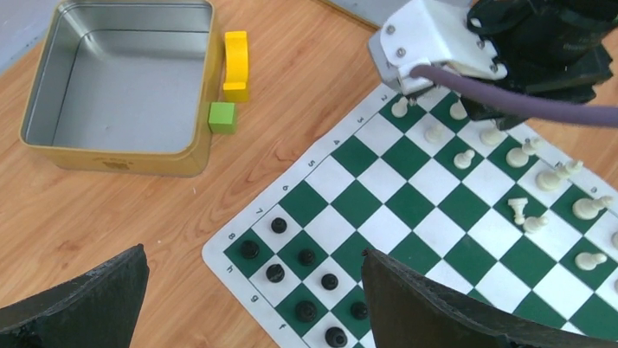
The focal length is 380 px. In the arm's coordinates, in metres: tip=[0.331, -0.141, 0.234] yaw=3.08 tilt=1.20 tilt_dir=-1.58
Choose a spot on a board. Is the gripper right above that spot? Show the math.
Board: pixel (374, 190)
Spot straight below the gripper: (285, 299)
Offset right in the image ≈ 0.092 m
Offset up in the image ≈ 0.106 m
Image right, in the arm's axes = (cos(yaw), sin(yaw)) = (cos(3.08), sin(3.08)) = (-0.998, 0.062)
Image up, in the arm's axes = (-sin(yaw), cos(yaw)) = (-0.062, -0.998)
Move = offset right × image right + offset up × image up = 0.092 × (-0.998, 0.062) + 0.106 × (-0.062, -0.998) = (-0.098, -0.100) m
Target = tip + move = (0.331, -0.141) + (-0.098, -0.100) = (0.233, -0.241) m
Distance to move = √((-0.098)² + (-0.100)²) = 0.140 m
Lined up (within 0.02 m)? 0.140 ≥ 0.02, so no
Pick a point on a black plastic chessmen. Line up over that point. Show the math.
Black plastic chessmen: pixel (336, 338)
Spot straight below the gripper: (285, 299)
Offset right in the image ≈ 0.046 m
Offset up in the image ≈ -0.035 m
Image right, in the arm's axes = (cos(yaw), sin(yaw)) = (cos(3.08), sin(3.08)) = (-0.998, 0.062)
Image up, in the arm's axes = (-sin(yaw), cos(yaw)) = (-0.062, -0.998)
Move = offset right × image right + offset up × image up = 0.046 × (-0.998, 0.062) + (-0.035) × (-0.062, -0.998) = (-0.044, 0.038) m
Target = tip + move = (0.331, -0.141) + (-0.044, 0.038) = (0.287, -0.103) m
Distance to move = √((-0.044)² + 0.038²) = 0.058 m
Lined up before moving (within 0.02 m)? 0.058 ≥ 0.02, so no
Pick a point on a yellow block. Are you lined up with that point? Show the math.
Yellow block: pixel (236, 38)
Spot straight below the gripper: (285, 299)
Offset right in the image ≈ -0.047 m
Offset up in the image ≈ 0.281 m
Image right, in the arm's axes = (cos(yaw), sin(yaw)) = (cos(3.08), sin(3.08)) = (-0.998, 0.062)
Image up, in the arm's axes = (-sin(yaw), cos(yaw)) = (-0.062, -0.998)
Move = offset right × image right + offset up × image up = -0.047 × (-0.998, 0.062) + 0.281 × (-0.062, -0.998) = (0.029, -0.283) m
Target = tip + move = (0.331, -0.141) + (0.029, -0.283) = (0.360, -0.424) m
Distance to move = √(0.029² + (-0.283)²) = 0.284 m
Lined up (within 0.02 m)? 0.284 ≥ 0.02, so no
